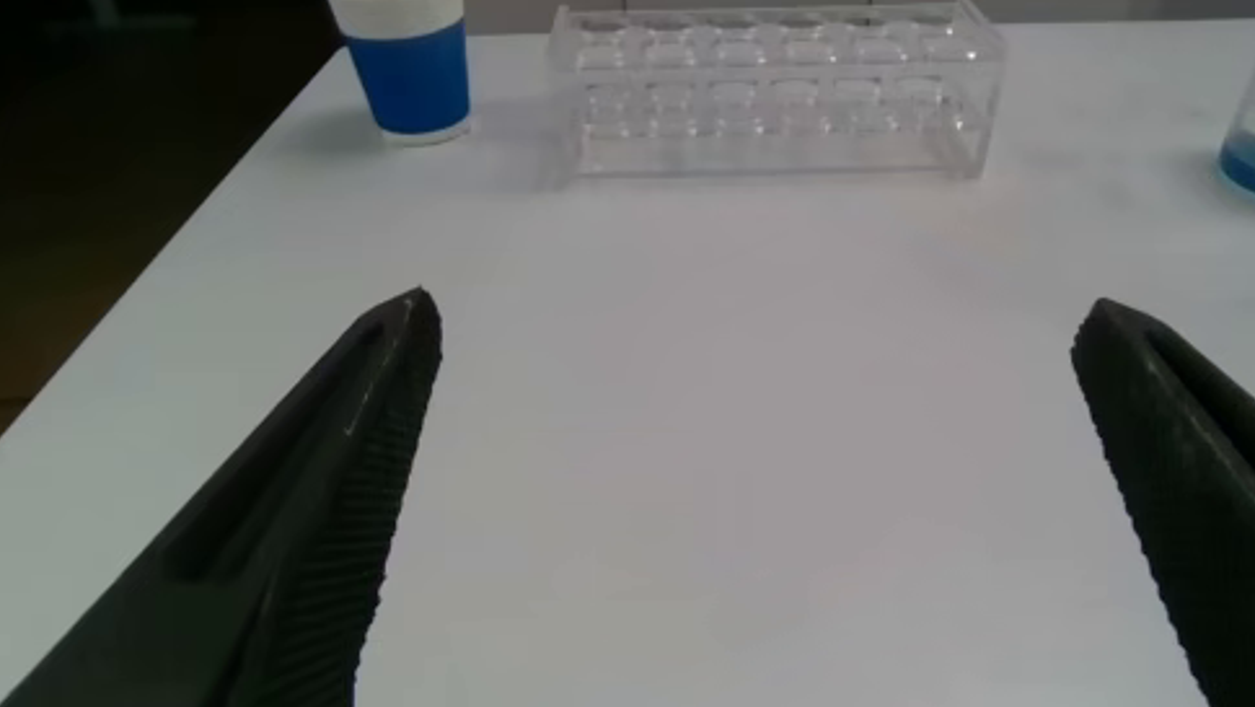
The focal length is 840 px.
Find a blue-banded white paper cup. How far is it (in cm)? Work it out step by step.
Location: (402, 29)
Opposite edges: (352, 59), (463, 48)
Apparent size = √((463 − 352)² + (59 − 48)²) = 112 px
Actual size ≈ 6.2 cm
Depth = focal length × actual size ÷ apparent size = 840 × 6.2 ÷ 112 = 46.5 cm
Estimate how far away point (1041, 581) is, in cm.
26.4
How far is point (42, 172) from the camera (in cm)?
212.9
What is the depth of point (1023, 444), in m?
0.310
